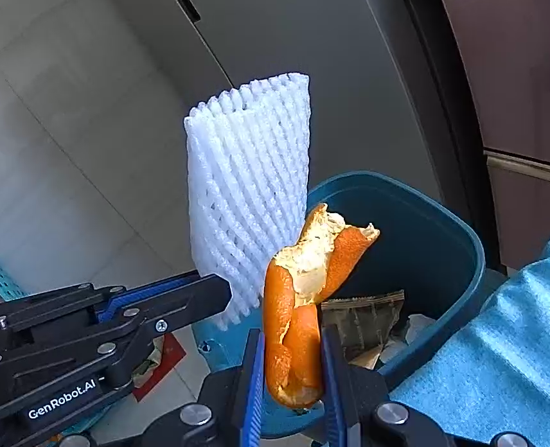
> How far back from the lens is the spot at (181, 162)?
Approximately 1.356 meters
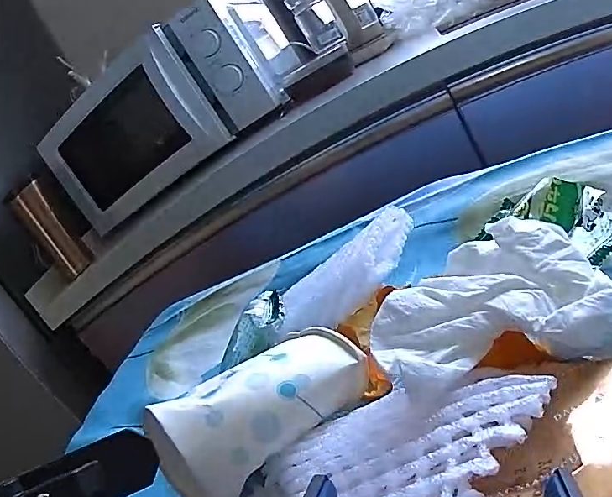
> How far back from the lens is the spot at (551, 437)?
Approximately 0.122 meters
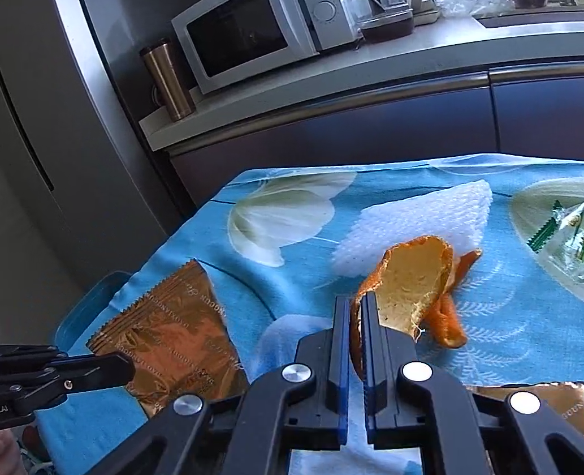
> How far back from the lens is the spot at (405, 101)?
Approximately 0.517 meters
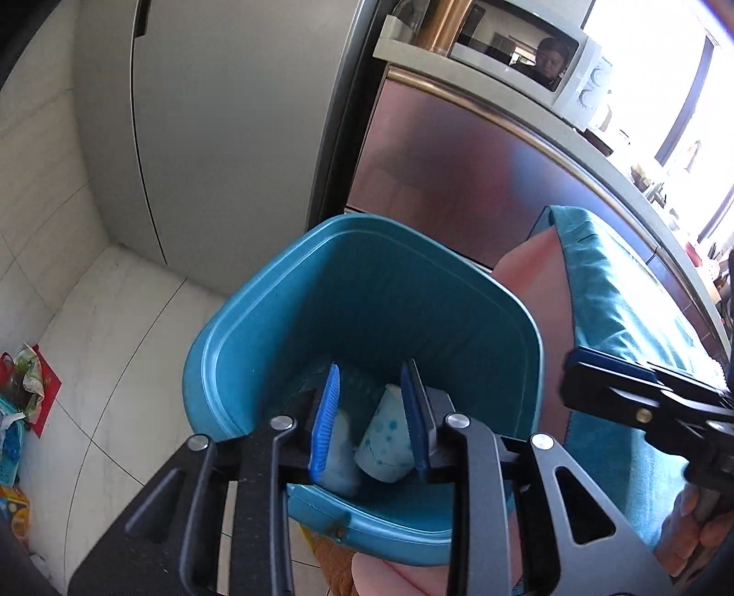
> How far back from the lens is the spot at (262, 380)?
Approximately 0.213 meters
